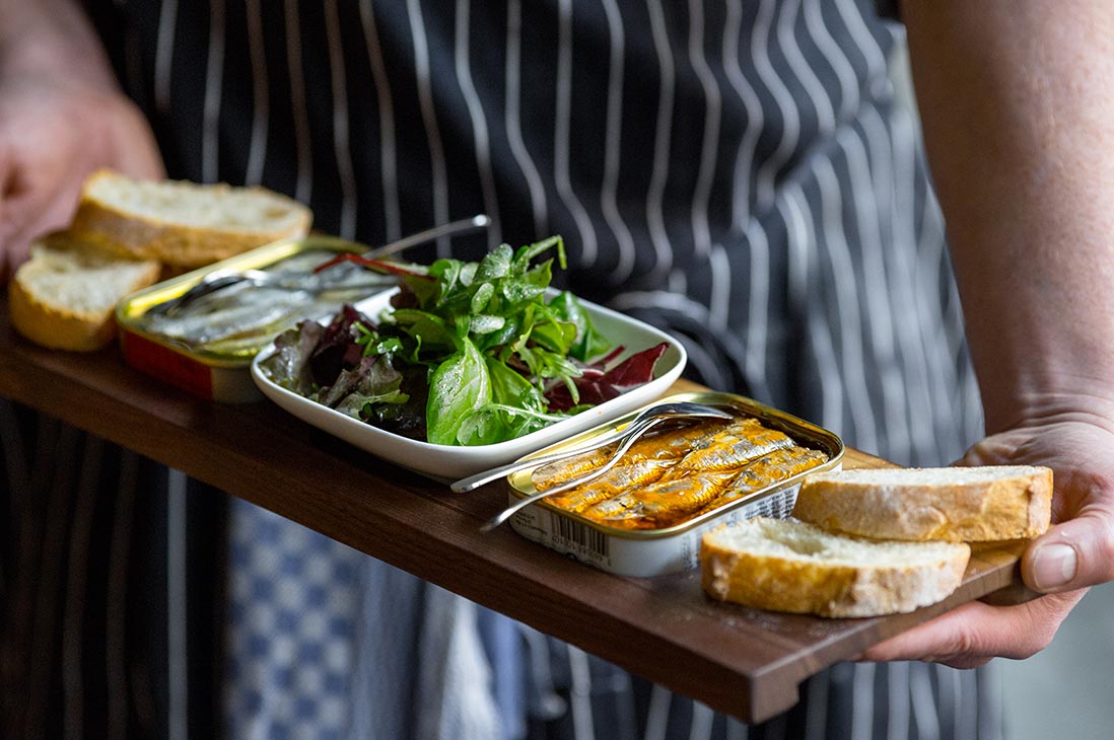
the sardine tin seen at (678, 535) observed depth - 63.8 centimetres
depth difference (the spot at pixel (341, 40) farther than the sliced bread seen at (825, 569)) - 35.1 centimetres
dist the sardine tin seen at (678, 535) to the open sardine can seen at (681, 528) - 0.4 centimetres
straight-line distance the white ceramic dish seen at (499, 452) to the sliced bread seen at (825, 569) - 12.9 centimetres
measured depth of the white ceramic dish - 68.2 centimetres
